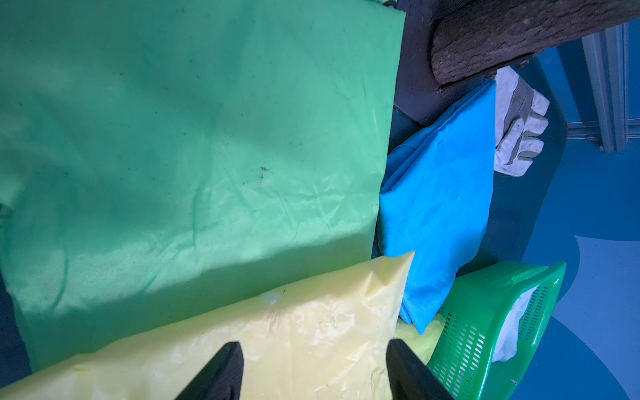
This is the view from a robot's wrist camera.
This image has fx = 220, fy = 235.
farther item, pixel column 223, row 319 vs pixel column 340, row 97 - pixel column 340, row 97
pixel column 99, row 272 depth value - 11.4 centimeters
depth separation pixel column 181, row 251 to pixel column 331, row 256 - 5.0 centimeters
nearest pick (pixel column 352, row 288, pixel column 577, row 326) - pixel column 352, row 288
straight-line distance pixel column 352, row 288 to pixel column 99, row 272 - 15.3 centimeters
